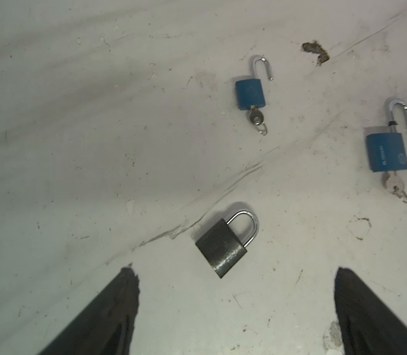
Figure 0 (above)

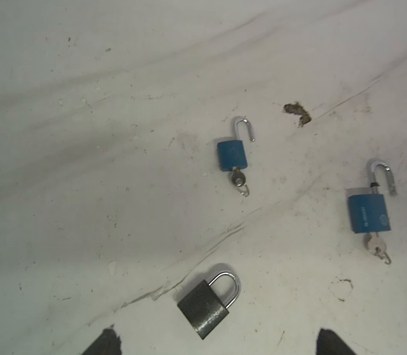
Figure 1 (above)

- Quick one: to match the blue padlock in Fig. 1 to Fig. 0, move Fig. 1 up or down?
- up
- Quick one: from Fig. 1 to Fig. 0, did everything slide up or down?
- up
